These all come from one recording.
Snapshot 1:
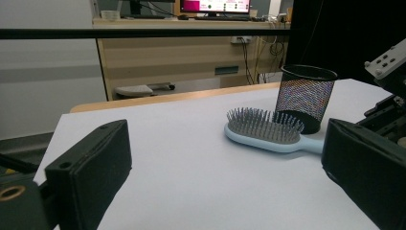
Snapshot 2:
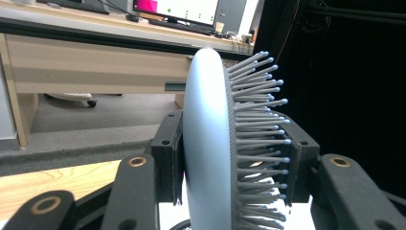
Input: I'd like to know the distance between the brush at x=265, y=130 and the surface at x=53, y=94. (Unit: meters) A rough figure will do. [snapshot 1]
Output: 1.4 m
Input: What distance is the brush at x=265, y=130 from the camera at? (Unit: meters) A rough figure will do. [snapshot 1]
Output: 0.3 m
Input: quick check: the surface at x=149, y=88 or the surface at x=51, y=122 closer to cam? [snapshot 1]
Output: The surface at x=51, y=122
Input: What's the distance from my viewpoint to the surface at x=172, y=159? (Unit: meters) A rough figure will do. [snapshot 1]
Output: 0.3 m
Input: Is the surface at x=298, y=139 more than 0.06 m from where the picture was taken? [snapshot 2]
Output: Yes
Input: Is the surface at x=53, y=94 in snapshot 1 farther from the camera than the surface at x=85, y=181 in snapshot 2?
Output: Yes
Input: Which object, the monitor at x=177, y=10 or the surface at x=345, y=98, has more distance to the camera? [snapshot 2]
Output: The monitor at x=177, y=10
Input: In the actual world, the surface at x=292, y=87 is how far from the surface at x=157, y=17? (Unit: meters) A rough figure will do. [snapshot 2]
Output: 1.1 m
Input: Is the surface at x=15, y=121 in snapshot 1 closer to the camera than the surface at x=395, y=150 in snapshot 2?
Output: No
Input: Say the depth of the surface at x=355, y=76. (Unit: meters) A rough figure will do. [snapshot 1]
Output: 1.4 m
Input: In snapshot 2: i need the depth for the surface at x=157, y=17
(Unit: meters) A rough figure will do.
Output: 1.5 m
